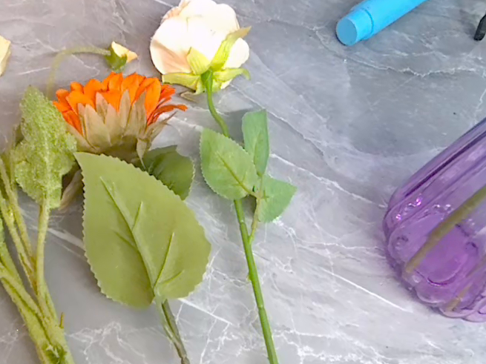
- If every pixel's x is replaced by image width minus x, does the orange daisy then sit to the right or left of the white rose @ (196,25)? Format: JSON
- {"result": "right"}
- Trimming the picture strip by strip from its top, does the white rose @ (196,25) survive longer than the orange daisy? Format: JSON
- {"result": "no"}
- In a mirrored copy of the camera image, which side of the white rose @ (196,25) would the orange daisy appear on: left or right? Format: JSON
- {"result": "right"}
